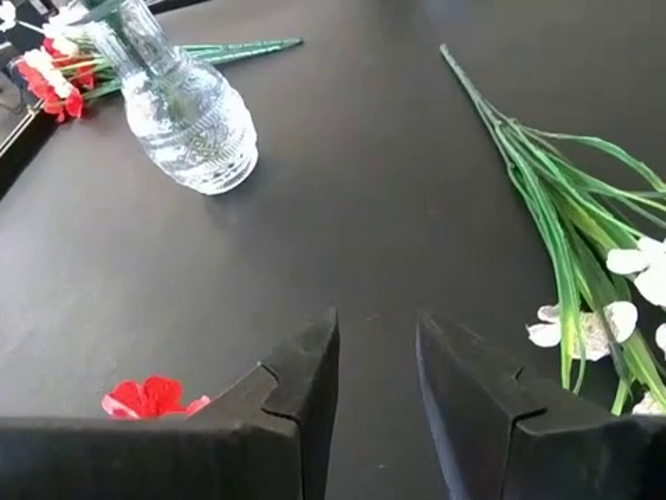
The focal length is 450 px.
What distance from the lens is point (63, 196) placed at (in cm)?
40.2

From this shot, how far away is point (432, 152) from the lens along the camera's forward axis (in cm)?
26.7

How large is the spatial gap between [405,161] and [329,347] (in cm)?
20.6

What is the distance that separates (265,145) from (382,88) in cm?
9.4

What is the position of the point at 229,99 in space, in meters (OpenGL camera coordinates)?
(-0.066, 0.097, -0.290)

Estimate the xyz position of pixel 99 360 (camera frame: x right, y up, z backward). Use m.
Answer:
(-0.137, -0.065, -0.264)

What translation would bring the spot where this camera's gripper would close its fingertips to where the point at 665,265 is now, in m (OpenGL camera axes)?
(0.094, 0.015, -0.032)

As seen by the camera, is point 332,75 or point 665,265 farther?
point 332,75

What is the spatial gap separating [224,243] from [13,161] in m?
0.344

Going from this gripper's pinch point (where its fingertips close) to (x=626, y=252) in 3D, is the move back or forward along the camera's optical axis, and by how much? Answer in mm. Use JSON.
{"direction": "forward", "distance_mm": 41}

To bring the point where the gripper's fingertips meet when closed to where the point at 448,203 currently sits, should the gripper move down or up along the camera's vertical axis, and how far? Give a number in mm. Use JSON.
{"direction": "up", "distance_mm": 45}

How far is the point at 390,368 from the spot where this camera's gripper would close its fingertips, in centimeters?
9.3

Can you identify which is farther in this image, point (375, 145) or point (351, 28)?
point (351, 28)

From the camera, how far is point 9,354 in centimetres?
29.7

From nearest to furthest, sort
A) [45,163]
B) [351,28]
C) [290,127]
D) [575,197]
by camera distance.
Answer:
[575,197] → [290,127] → [351,28] → [45,163]

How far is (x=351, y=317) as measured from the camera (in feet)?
0.716

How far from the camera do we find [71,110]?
0.499 m

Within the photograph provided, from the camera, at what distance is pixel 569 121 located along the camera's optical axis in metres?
0.242

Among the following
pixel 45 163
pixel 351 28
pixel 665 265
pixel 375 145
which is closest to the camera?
pixel 665 265

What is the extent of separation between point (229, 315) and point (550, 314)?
0.526 ft

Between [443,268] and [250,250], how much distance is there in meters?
0.118

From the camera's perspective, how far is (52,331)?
0.295 metres

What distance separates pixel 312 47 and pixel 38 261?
0.288m

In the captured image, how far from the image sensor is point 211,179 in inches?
12.05

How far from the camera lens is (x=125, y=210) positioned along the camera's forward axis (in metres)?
0.353

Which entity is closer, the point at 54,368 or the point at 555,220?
the point at 555,220

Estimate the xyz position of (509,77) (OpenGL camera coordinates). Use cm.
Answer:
(11.2, 11.0, -28.2)
